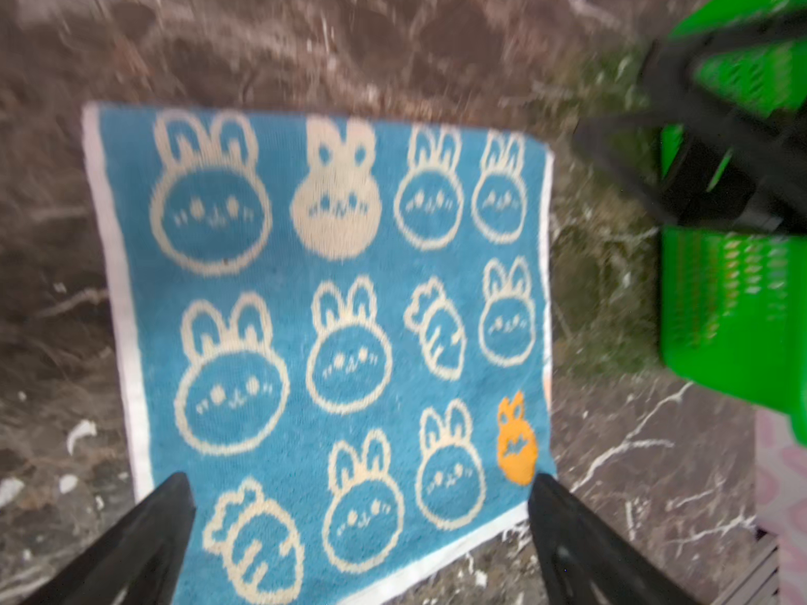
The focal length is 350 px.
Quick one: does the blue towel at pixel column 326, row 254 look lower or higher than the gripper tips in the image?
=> higher
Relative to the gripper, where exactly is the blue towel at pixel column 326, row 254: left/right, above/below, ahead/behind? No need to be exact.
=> left by 1 cm; up by 2 cm; forward by 11 cm
